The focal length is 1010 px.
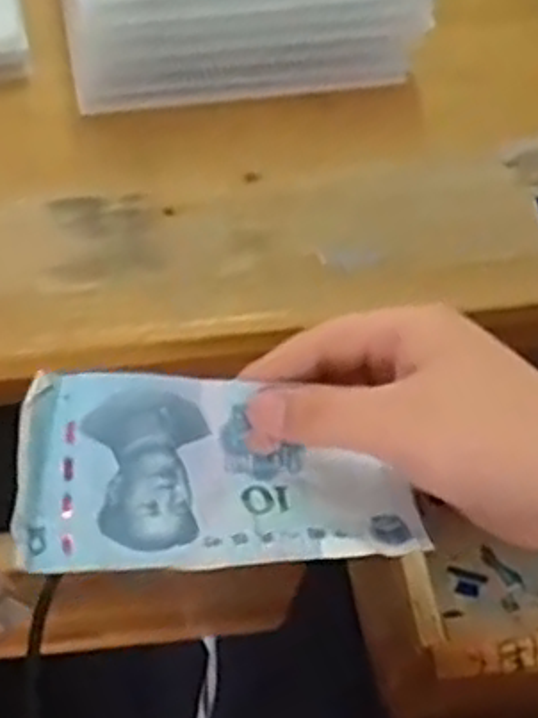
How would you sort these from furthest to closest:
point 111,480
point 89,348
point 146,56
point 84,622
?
point 84,622 → point 146,56 → point 89,348 → point 111,480

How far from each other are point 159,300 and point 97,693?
0.395 m

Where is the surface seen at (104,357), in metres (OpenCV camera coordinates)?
(-0.066, -0.001, 0.402)

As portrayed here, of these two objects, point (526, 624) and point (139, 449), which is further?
point (526, 624)

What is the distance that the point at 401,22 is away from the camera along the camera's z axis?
1.532 ft

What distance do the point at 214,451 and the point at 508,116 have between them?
24.4 centimetres

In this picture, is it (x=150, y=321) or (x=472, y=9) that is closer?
(x=150, y=321)

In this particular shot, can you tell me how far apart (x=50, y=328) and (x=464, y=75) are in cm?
24.2

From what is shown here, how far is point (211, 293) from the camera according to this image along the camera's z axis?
0.419m

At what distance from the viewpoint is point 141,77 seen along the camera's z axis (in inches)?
17.90

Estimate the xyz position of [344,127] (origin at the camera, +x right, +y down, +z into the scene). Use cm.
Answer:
(3.5, -10.9, 48.4)

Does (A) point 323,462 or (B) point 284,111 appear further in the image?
(B) point 284,111

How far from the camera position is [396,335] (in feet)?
1.133

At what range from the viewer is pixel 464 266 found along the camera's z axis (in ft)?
1.441

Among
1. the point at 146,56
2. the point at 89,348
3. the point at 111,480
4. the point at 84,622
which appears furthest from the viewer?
the point at 84,622

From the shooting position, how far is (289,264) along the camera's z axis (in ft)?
1.410

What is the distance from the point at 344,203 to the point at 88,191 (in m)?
0.113

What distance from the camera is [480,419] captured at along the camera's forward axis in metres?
0.327

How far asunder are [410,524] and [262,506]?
5.0 cm

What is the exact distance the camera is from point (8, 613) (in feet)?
1.304

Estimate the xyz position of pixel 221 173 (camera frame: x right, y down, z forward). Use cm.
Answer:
(-2.2, -8.3, 45.5)

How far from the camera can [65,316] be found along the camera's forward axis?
409mm

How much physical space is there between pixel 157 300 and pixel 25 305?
0.179ft
